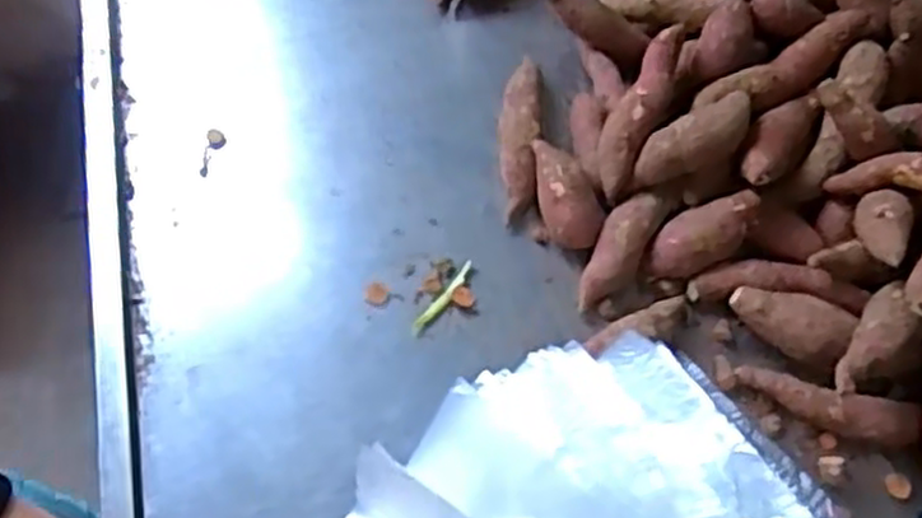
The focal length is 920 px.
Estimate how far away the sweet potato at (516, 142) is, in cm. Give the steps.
Opposite edges: (521, 60), (520, 219)
Real size ≈ 11.8 cm
Size in the image = √((521 − 520)² + (219 − 60)²) = 159 px
Distance = focal length × real size ÷ size in the image = 920 × 11.8 ÷ 159 = 68.3 cm
